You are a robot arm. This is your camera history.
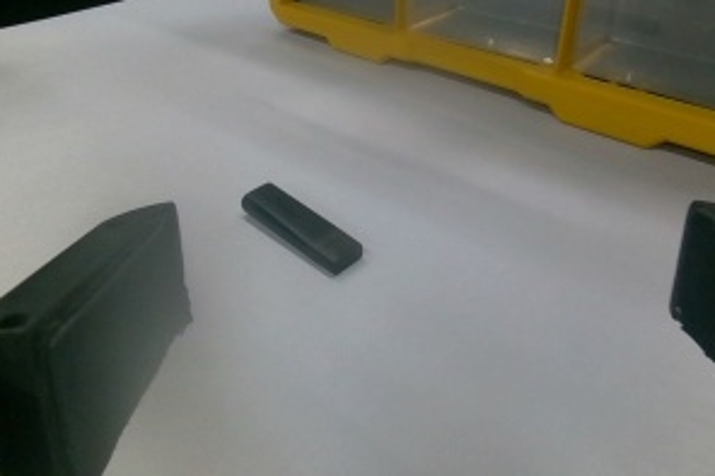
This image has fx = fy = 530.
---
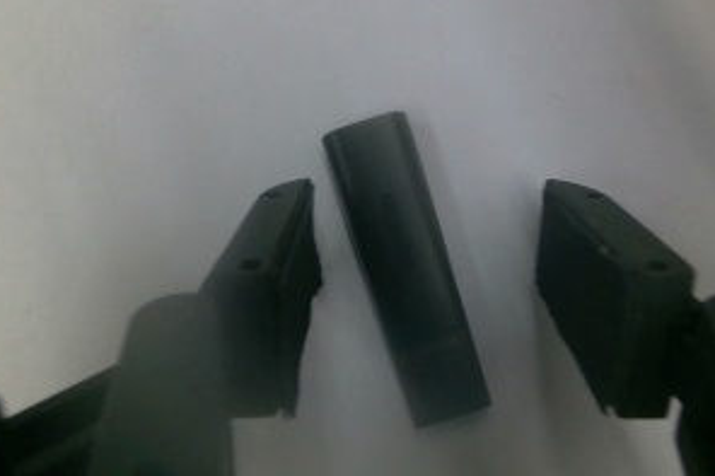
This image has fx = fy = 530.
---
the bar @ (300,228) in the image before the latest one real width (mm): 17
